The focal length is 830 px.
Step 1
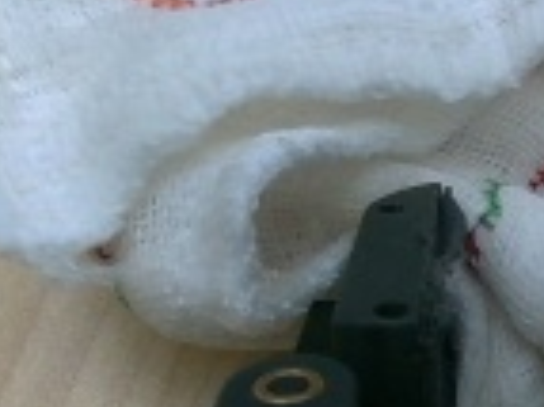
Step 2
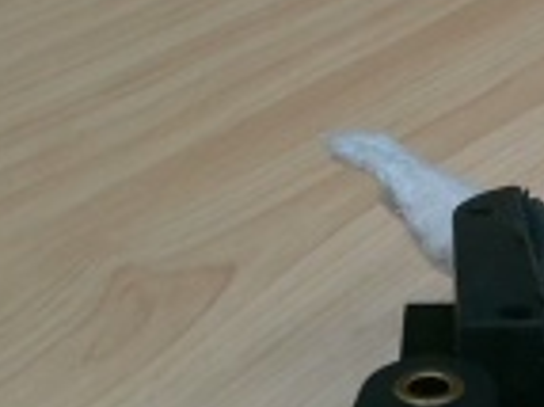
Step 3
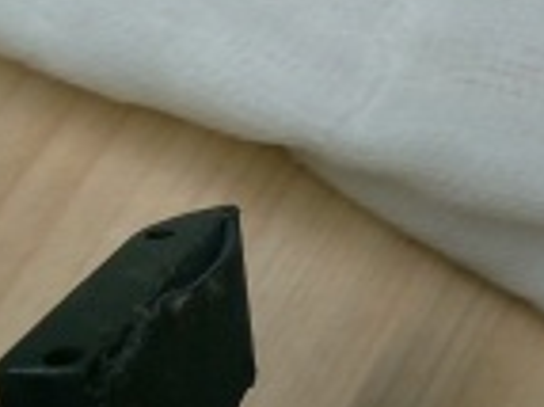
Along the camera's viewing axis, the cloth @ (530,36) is 13.7 cm out.
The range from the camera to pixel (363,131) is 13.5 cm.
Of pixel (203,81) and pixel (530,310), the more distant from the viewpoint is pixel (203,81).
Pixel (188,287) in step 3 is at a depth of 8.7 cm.
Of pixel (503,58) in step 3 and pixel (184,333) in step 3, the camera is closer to pixel (184,333) in step 3.
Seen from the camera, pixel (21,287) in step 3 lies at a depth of 14.1 cm.
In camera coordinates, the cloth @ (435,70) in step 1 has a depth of 8.9 cm.
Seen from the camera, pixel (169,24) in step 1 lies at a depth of 9.6 cm.
